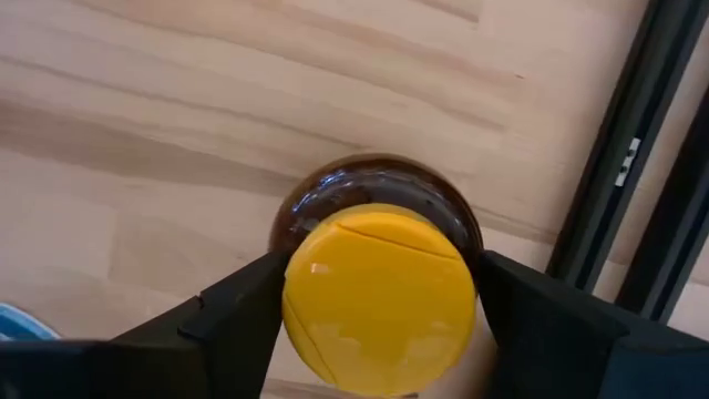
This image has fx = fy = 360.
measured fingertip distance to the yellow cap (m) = 0.021
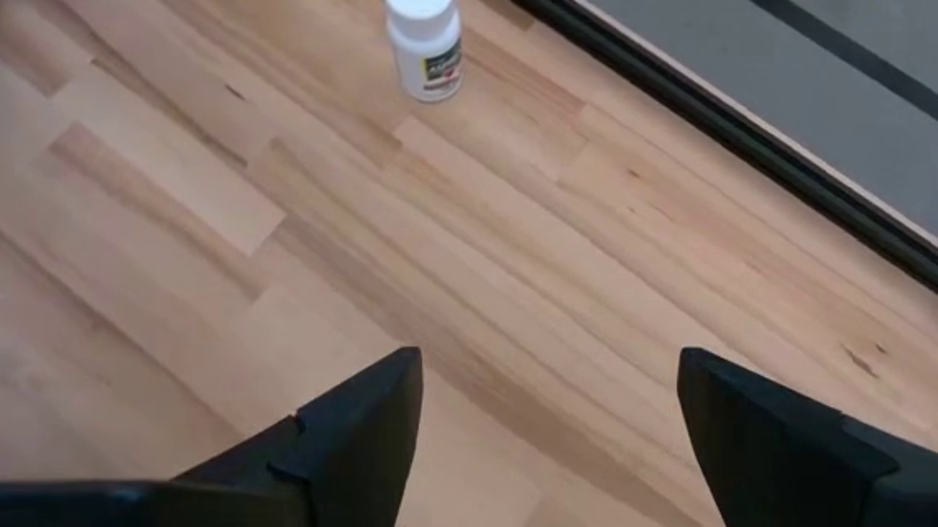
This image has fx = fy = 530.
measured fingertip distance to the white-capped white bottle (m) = 0.305
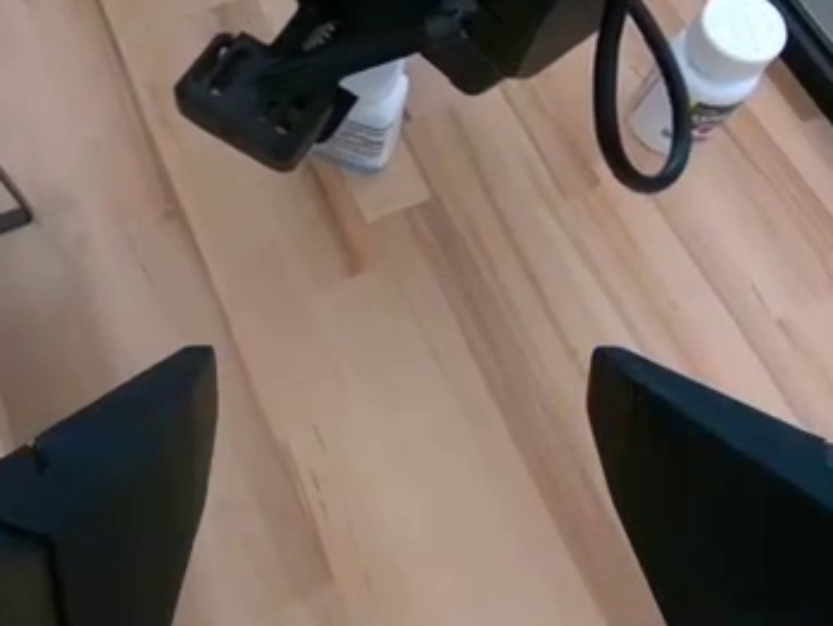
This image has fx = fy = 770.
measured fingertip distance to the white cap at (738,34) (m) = 0.359
